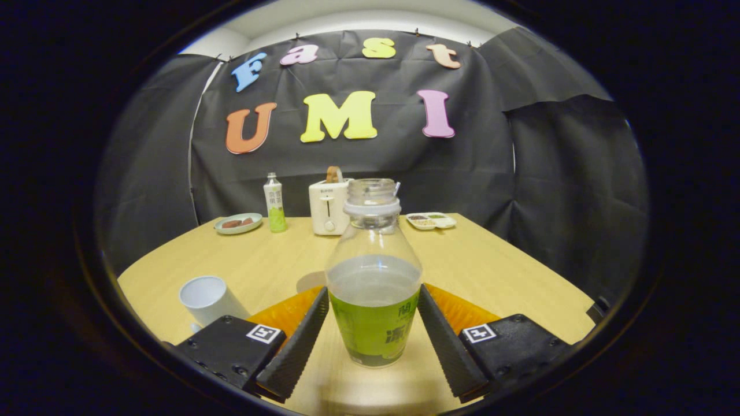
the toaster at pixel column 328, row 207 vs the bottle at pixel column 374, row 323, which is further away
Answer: toaster
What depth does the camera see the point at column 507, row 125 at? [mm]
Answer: 690
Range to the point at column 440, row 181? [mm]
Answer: 781
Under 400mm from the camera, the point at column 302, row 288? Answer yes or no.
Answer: Yes.
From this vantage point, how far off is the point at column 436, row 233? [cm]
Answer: 49.6
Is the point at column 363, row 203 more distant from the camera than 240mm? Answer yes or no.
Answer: No.
